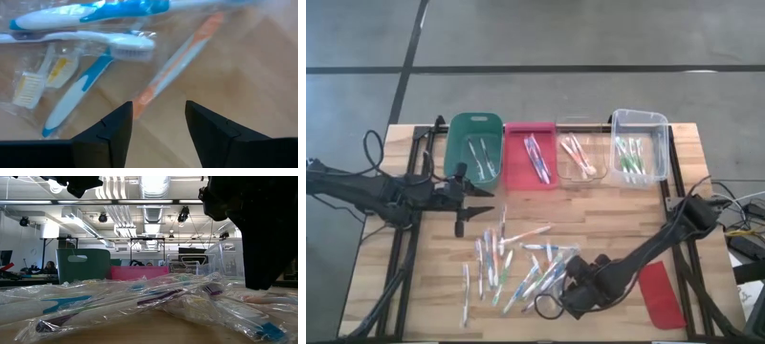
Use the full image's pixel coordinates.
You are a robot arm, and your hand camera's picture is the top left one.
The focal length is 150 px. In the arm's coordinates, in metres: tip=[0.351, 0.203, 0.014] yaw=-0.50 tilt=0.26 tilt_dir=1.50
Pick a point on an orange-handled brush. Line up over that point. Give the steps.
Orange-handled brush: at (179, 58)
Going straight down, the gripper lands at: (163, 102)
Error right in the image ≈ 0.012 m
Error up in the image ≈ 0.035 m
Image right, in the arm's axes = (cos(yaw), sin(yaw)) = (cos(-0.50), sin(-0.50)) = (0.878, -0.479)
Image up, in the arm's axes = (-sin(yaw), cos(yaw)) = (0.479, 0.878)
Move = error right · image right + error up · image up = 0.012 · (0.878, -0.479) + 0.035 · (0.479, 0.878) = (0.027, 0.025) m
New position = tip + move = (0.351, 0.203) + (0.027, 0.025) = (0.378, 0.228) m
Distance to move = √(0.027² + 0.025²) = 0.037 m
Lined up before the move (within 0.02 m)? 0.037 ≥ 0.02, so no
